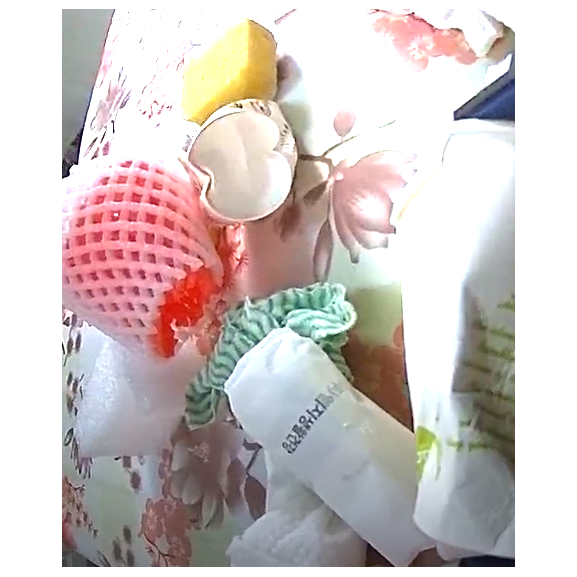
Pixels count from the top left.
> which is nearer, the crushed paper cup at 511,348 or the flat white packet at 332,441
crushed paper cup
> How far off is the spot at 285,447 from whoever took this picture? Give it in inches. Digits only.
7.0
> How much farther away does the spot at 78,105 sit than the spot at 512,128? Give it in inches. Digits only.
54.9
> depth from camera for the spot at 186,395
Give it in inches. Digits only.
9.8
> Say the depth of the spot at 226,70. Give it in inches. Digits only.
11.0
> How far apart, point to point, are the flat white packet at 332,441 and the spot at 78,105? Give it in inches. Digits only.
63.7
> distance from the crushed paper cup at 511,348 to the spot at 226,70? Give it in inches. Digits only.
9.6
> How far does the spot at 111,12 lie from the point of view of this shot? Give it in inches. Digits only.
43.5
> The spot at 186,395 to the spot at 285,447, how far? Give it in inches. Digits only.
3.3
